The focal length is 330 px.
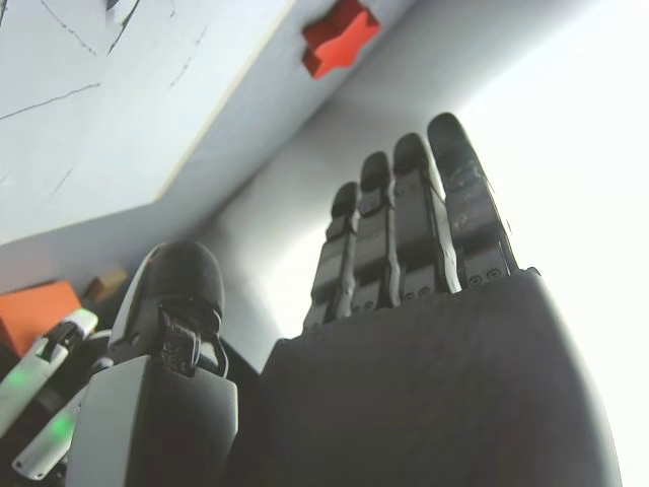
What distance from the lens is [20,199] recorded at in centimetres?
18.5

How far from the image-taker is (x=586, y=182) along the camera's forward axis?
33.3cm

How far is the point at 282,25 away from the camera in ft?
0.667

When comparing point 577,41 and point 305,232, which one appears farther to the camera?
point 305,232

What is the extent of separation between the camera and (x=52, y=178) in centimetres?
18.8

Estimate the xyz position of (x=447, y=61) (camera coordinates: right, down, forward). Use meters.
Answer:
(0.097, -0.192, 0.323)

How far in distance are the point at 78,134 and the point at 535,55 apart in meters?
0.361

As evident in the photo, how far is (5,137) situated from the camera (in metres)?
0.144

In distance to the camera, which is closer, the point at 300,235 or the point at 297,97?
the point at 297,97

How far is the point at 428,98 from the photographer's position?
1.120ft

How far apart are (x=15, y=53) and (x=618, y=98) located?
417 mm

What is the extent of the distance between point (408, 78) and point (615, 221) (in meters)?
0.257

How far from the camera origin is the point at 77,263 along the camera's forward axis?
0.325 metres

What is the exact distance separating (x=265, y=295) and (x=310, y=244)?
12.9 centimetres

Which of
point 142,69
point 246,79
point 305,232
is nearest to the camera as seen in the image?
point 142,69

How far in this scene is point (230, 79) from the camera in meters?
0.216

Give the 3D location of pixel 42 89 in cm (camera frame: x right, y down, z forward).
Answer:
(-12.7, -7.0, 13.5)

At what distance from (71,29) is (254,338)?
0.495 m

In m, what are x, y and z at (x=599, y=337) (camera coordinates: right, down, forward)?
(0.296, 0.091, 0.387)

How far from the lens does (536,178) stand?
34.6 centimetres

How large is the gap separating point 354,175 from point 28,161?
0.290m

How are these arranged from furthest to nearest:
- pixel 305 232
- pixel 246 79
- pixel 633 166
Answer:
pixel 305 232
pixel 633 166
pixel 246 79

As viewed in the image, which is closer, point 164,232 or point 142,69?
point 142,69
